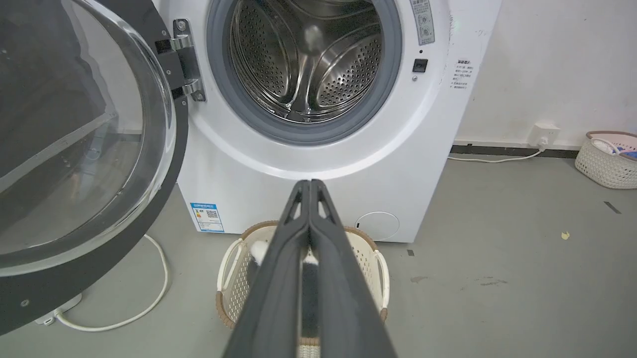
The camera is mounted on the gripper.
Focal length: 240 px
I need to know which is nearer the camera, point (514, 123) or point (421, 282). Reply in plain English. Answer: Going with point (421, 282).
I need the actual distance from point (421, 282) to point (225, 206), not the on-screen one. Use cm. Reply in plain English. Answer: Straight line: 53.0 cm.
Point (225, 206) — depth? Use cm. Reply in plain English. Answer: Roughly 61.3 cm from the viewpoint.
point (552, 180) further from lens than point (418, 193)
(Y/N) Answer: Y
